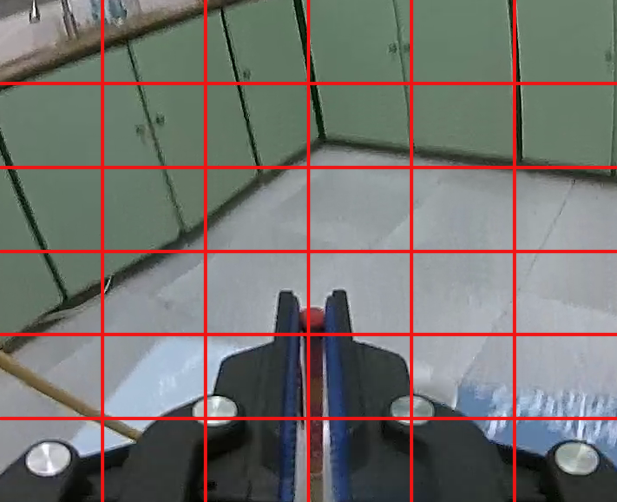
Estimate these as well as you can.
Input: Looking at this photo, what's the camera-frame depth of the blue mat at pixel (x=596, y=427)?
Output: Depth: 0.42 meters.
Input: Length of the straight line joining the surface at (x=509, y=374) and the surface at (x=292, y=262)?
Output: Best guess: 0.79 meters.
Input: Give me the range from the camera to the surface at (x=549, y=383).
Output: About 1.08 meters from the camera.
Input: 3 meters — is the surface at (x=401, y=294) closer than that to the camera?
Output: Yes.
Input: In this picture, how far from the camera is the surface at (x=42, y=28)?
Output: Close to 1.76 meters.
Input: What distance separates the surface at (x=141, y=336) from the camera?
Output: The depth is 1.49 meters.
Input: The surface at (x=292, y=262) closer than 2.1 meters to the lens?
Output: Yes.
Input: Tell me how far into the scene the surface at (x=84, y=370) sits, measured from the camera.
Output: About 1.39 meters from the camera.
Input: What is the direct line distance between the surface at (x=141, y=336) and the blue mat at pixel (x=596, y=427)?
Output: I'd say 1.31 meters.
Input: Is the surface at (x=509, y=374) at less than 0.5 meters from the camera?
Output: No.
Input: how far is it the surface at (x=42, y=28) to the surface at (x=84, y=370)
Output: About 1.31 meters apart.
